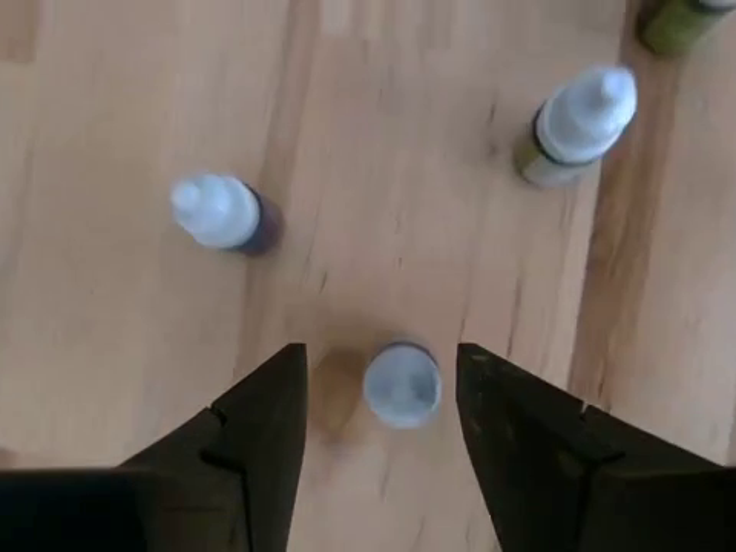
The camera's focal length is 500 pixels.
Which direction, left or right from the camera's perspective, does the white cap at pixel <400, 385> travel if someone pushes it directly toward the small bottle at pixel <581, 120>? right
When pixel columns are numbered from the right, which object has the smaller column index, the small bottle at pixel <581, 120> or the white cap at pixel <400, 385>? the small bottle
